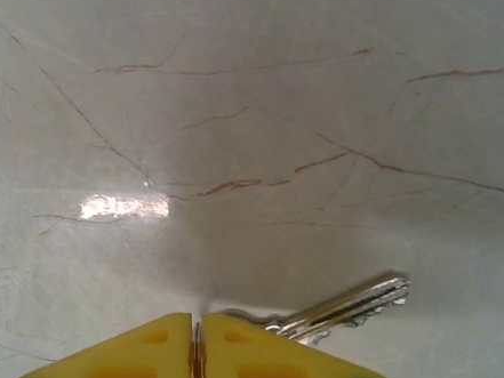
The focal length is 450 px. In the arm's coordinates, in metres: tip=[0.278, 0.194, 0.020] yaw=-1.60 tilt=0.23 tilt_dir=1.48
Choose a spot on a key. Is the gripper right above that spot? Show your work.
Key: at (349, 305)
Where the gripper would land: (205, 304)
Offset right in the image ≈ 0.030 m
Offset up in the image ≈ 0.006 m
Image right, in the arm's axes = (cos(yaw), sin(yaw)) = (cos(-1.60), sin(-1.60)) = (-0.029, -1.000)
Image up, in the arm's axes = (-sin(yaw), cos(yaw)) = (1.000, -0.029)
Move = offset right × image right + offset up × image up = 0.030 × (-0.029, -1.000) + 0.006 × (1.000, -0.029) = (0.005, -0.030) m
Target = tip + move = (0.278, 0.194) + (0.005, -0.030) = (0.283, 0.164) m
Distance to move = √(0.005² + (-0.030)²) = 0.030 m
Lined up (within 0.02 m)? 0.030 ≥ 0.02, so no
